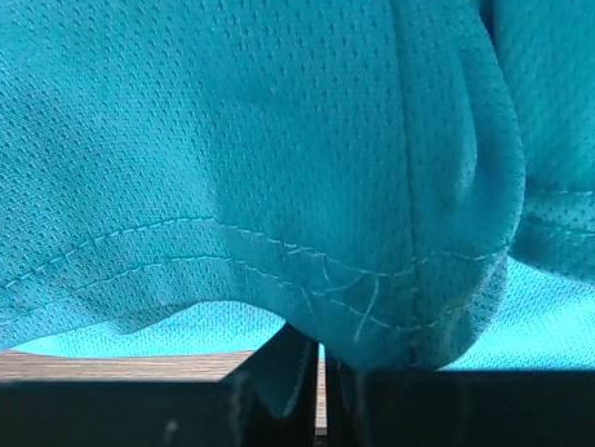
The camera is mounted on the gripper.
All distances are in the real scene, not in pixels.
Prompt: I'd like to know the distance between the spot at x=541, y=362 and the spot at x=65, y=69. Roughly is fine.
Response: Around 14 cm, point to point.

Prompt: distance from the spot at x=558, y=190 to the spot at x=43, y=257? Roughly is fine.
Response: Roughly 10 cm in a straight line.

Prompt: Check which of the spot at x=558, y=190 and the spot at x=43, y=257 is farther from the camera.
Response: I think the spot at x=43, y=257.

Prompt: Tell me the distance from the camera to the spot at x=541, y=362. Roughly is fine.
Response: Estimated at 14 cm.

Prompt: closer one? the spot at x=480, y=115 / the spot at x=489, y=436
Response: The spot at x=489, y=436 is the nearer one.

